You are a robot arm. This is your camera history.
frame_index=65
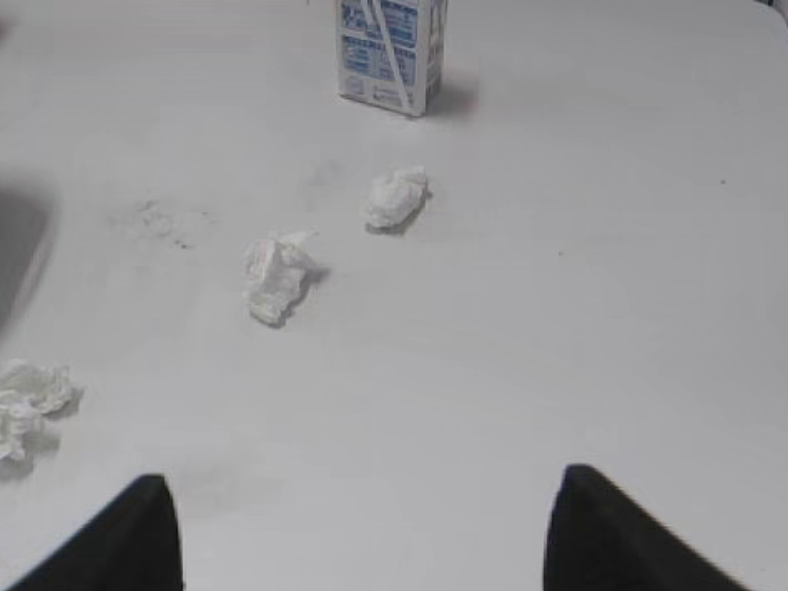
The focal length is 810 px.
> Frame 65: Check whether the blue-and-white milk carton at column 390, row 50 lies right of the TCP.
yes
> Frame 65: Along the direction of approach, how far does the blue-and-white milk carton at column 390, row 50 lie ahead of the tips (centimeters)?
around 42.4 cm
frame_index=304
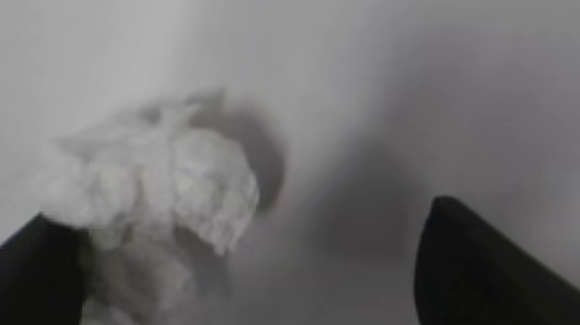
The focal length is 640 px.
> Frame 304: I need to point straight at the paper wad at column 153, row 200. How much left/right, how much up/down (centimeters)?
1.8 cm left and 1.2 cm up
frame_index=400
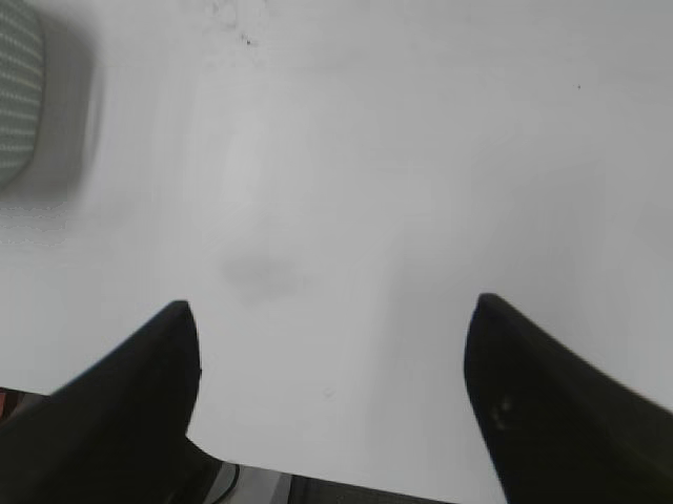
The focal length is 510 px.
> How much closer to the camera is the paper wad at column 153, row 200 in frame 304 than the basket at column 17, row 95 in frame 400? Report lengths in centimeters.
21.4 cm
